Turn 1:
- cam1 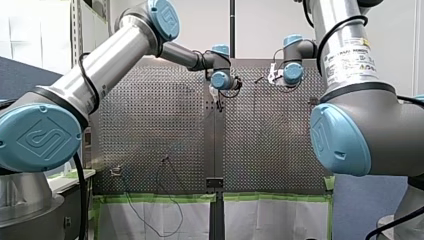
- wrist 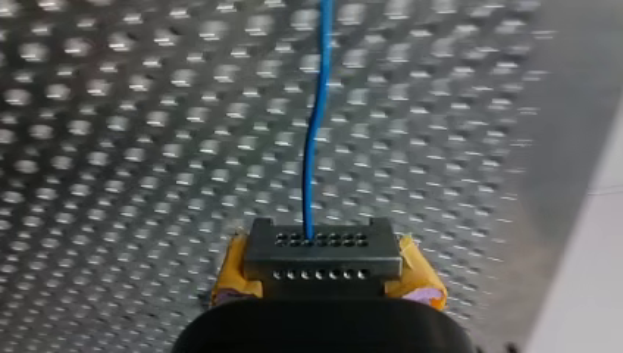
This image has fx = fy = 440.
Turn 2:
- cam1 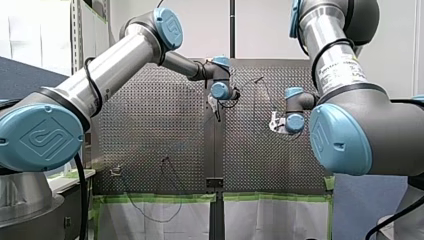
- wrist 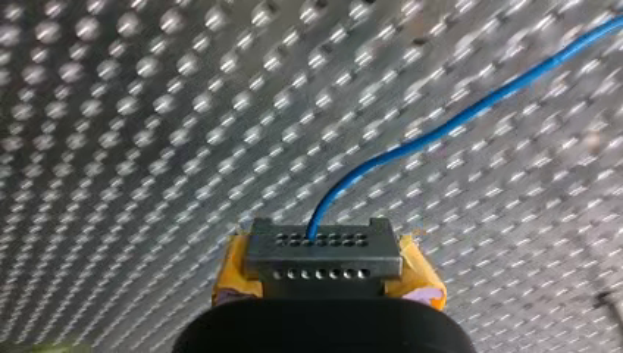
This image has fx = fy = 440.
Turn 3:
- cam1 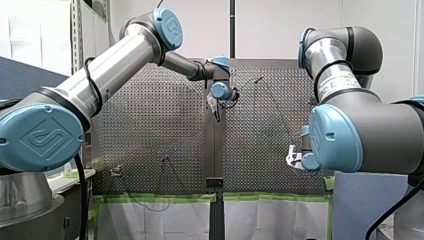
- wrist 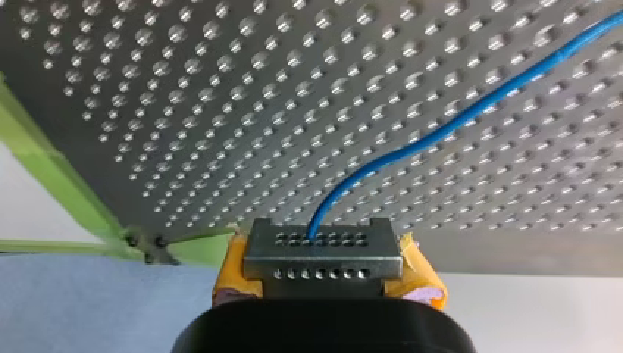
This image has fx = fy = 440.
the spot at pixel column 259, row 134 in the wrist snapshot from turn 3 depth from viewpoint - 28.5 cm.
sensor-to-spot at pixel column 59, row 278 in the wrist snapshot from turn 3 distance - 51.1 cm.
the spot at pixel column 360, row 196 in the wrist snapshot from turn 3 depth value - 31.7 cm.
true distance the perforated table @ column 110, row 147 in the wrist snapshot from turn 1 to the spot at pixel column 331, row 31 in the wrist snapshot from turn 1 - 12.8 cm.
